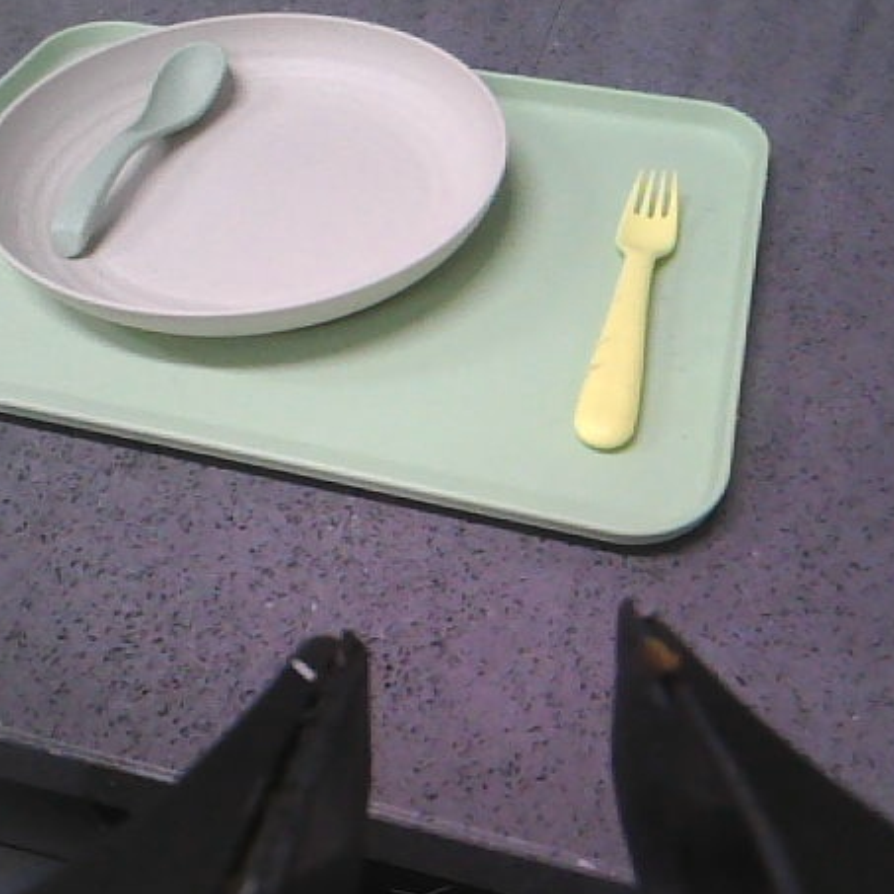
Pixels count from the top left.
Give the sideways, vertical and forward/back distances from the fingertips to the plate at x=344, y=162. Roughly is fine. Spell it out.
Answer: left: two inches / up: one inch / forward: fifteen inches
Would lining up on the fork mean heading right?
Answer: yes
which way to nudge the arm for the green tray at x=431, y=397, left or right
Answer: left
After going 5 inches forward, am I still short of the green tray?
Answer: yes
